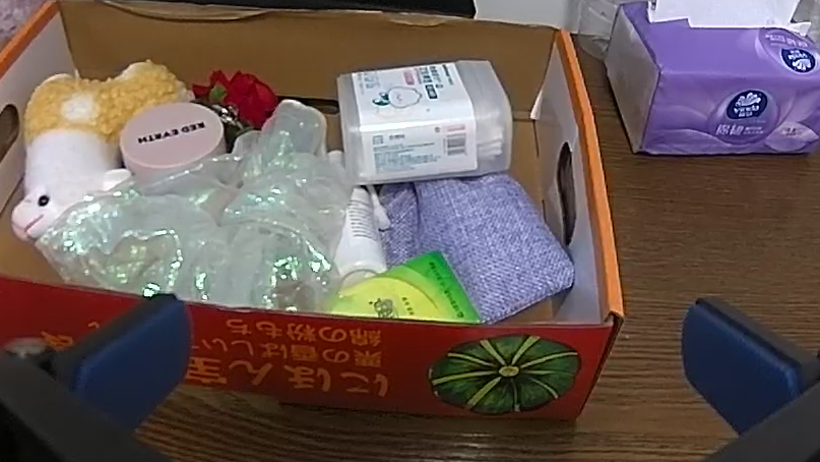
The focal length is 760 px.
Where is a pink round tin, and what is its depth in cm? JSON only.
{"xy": [168, 141], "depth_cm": 36.7}
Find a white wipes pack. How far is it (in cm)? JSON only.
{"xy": [424, 122], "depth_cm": 36.2}
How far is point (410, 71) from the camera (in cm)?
39.7
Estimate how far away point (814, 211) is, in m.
0.434
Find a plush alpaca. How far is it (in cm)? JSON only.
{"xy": [66, 141], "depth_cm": 36.2}
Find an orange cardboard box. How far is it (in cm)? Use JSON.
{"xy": [594, 191], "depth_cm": 32.4}
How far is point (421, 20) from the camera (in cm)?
44.7
